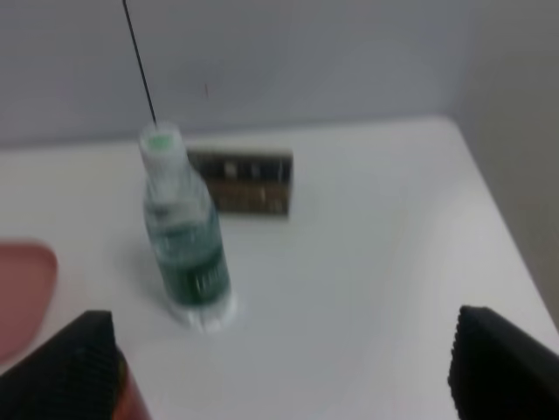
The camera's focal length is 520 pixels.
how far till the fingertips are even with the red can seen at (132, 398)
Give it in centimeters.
Approximately 19.7 centimeters.
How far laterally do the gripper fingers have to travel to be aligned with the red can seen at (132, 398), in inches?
Looks like 4.2 inches to the left.
